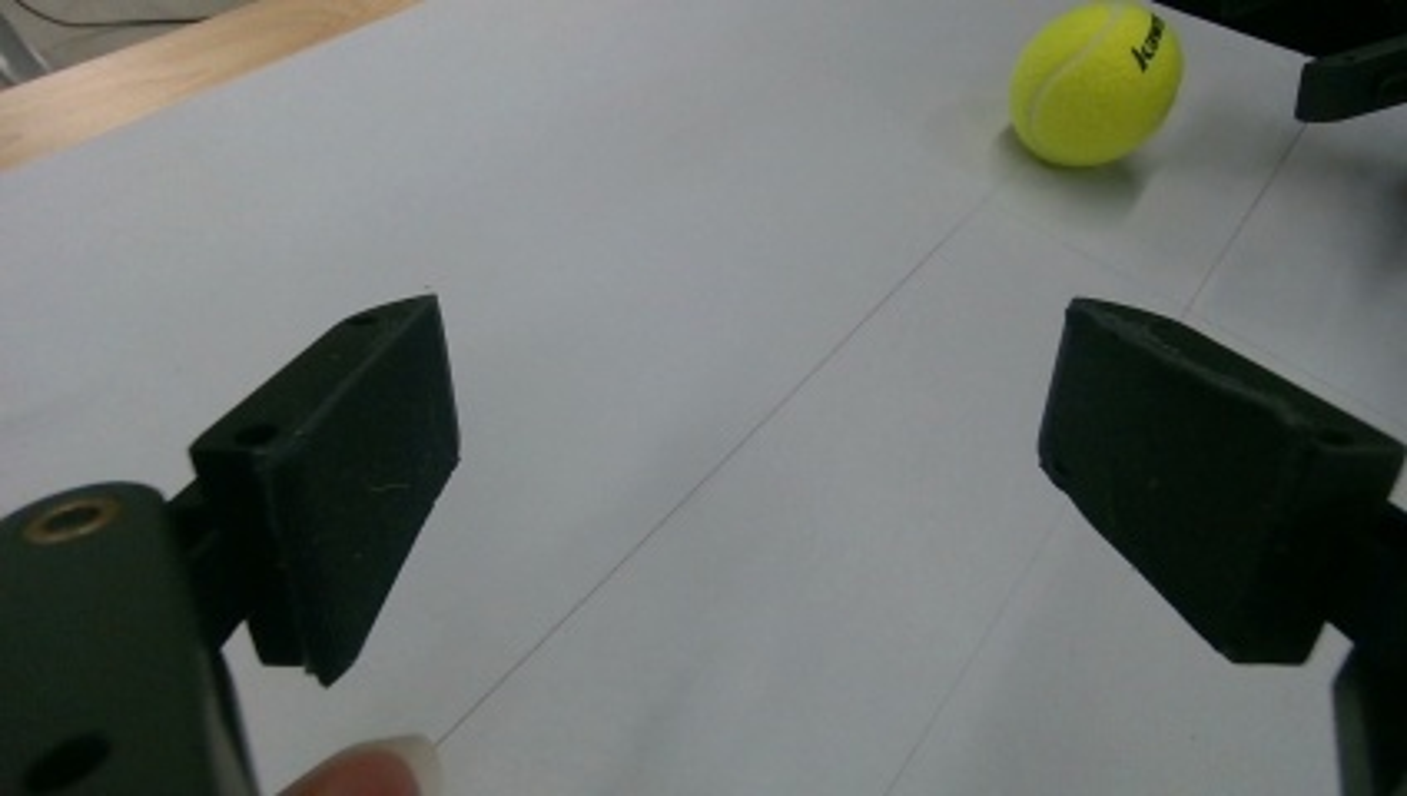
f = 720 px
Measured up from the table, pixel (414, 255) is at 0 mm.
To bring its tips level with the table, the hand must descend 114 mm.
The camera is 199 mm above the table.
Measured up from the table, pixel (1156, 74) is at 54 mm.
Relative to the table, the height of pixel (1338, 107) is 68 mm.
